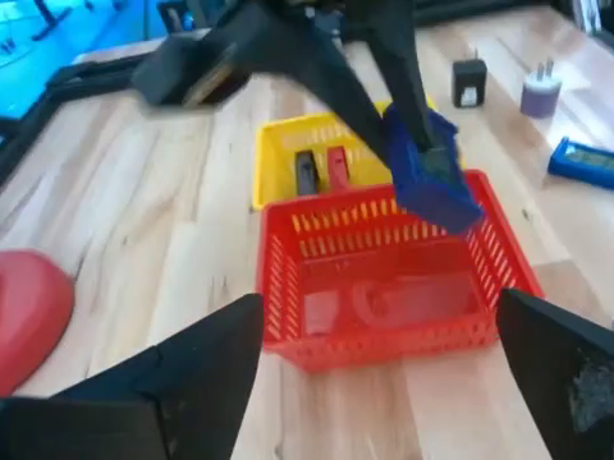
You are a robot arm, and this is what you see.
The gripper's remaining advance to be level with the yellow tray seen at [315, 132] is 28.3 centimeters.
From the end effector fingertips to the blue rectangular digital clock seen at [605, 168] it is 30.5 centimeters.
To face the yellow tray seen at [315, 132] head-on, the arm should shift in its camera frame up.
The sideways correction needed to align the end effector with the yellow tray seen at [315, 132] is 4.0 centimeters to the left.
